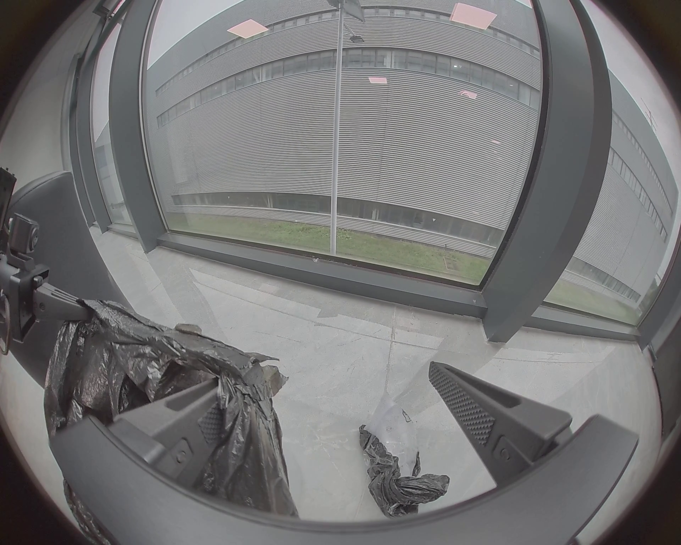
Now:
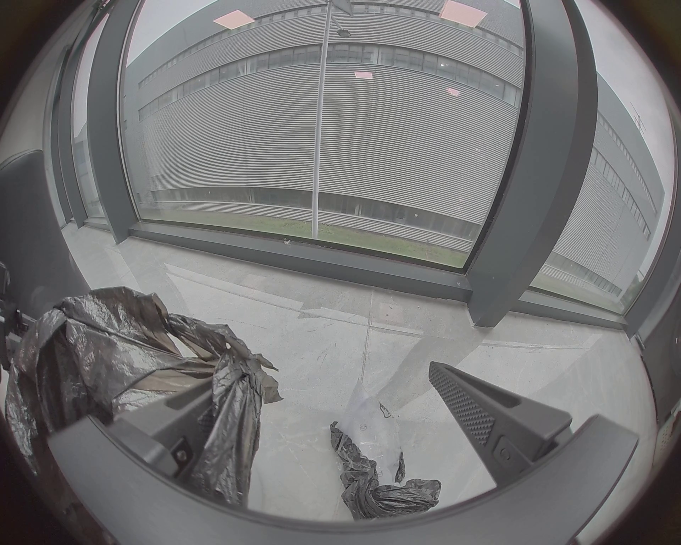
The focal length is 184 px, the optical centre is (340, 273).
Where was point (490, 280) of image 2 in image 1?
[504, 299]
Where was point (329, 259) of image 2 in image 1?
[355, 277]
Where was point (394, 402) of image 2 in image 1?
[413, 408]
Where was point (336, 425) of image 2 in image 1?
[365, 427]
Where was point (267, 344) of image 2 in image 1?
[302, 356]
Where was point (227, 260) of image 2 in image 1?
[258, 275]
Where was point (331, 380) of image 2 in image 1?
[359, 389]
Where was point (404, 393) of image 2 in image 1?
[422, 401]
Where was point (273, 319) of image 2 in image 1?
[306, 334]
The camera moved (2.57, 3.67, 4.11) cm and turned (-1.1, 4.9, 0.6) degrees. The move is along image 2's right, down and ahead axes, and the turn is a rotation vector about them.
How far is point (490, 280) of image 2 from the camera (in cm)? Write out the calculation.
Same point in image 1: (504, 299)
Lens distortion: too large to triangulate
Depth by eye ≈ 34.8 cm
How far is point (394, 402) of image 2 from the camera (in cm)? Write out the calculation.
Same point in image 1: (413, 408)
Lens distortion: too large to triangulate
Depth by eye ≈ 25.1 cm
